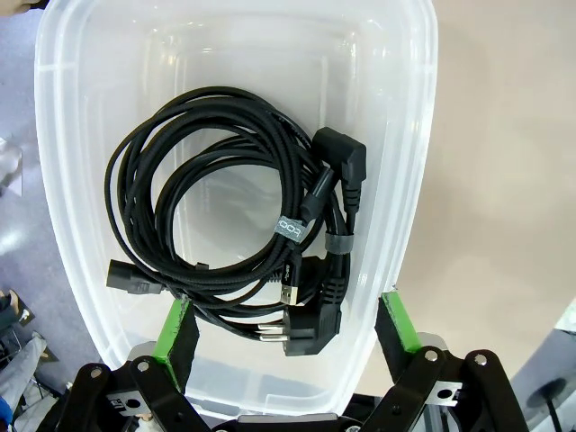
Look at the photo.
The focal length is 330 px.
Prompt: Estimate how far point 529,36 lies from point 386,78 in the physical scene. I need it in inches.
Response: 5.6 inches.

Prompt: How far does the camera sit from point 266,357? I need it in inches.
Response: 14.7 inches.

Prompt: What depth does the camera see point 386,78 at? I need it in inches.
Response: 8.9 inches.

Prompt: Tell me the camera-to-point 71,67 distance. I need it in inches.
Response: 5.9 inches.

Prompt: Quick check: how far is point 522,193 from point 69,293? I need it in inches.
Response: 87.6 inches.

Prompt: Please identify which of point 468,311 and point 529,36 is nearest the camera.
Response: Point 529,36.

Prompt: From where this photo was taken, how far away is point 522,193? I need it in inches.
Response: 9.8 inches.

